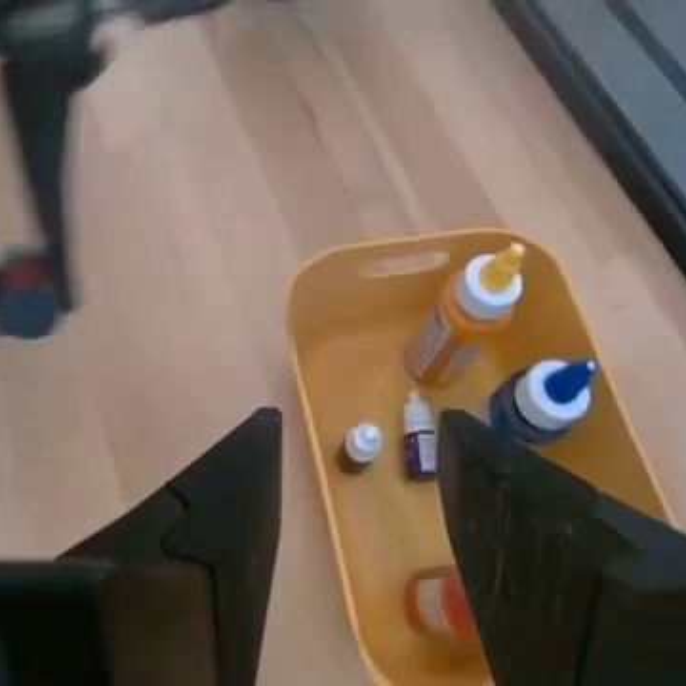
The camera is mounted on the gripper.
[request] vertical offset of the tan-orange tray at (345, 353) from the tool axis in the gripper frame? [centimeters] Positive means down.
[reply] 7.9
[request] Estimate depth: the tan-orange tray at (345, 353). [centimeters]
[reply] 36.4
